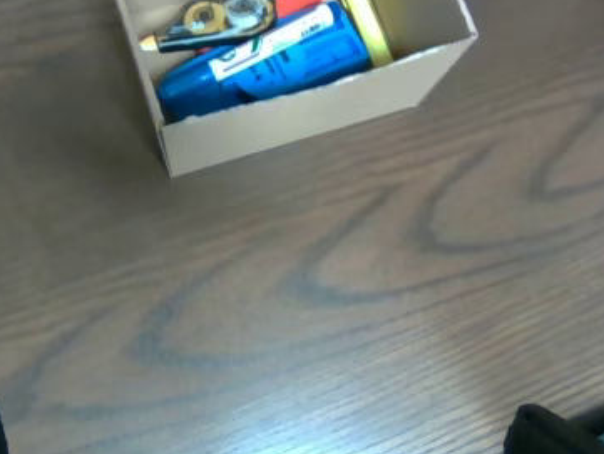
What's the distance to the spot at pixel (144, 417) from the camera position (cm)?
About 34.3 cm.
Which is closest to the camera between the spot at pixel (101, 446) and the spot at pixel (296, 153)?
The spot at pixel (101, 446).
Please tell me the depth of the spot at pixel (228, 429) as seen from the camera. Give it in cm.
About 35.0 cm.
Say the depth of the spot at pixel (243, 268). Give it in cm.
About 37.3 cm.
Could you estimate how far the spot at pixel (328, 153) is from the camera (cm)?
About 39.9 cm.
